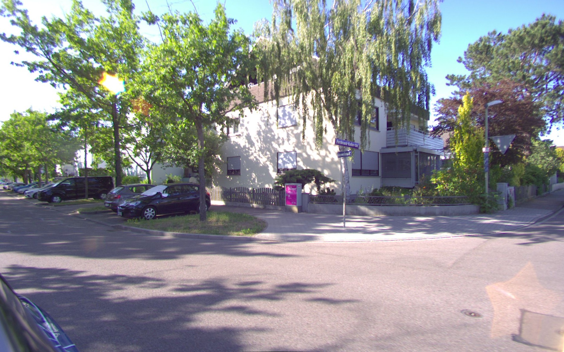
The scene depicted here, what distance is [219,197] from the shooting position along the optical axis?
17.2 metres

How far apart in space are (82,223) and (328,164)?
11425 mm

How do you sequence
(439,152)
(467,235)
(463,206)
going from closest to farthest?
(467,235), (463,206), (439,152)

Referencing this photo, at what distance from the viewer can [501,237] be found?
789 cm

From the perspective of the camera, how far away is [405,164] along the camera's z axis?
17341 mm

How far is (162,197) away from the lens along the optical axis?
40.5ft

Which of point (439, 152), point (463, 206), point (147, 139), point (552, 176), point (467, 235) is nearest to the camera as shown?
point (467, 235)

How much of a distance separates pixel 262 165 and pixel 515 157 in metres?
13.9

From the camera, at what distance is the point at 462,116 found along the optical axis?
14.3 metres

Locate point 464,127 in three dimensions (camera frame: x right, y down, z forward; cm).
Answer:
(1062, -263, 1662)

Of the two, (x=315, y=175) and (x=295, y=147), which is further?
(x=295, y=147)

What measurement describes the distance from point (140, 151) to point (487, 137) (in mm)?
25540

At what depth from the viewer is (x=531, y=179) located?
23.4 m

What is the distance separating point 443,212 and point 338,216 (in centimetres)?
401

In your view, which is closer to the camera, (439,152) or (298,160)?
(298,160)

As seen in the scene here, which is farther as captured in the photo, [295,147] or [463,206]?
[295,147]

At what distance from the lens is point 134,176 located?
33.2 m

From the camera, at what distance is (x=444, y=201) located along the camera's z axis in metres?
11.6

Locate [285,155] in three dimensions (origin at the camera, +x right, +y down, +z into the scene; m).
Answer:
(0.47, -1.11, 17.63)

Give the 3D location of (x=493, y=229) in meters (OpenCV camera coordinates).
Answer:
(6.64, 1.62, 8.99)

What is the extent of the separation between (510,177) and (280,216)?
1488 cm

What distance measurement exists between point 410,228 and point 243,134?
538 inches

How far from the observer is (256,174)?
1935 centimetres
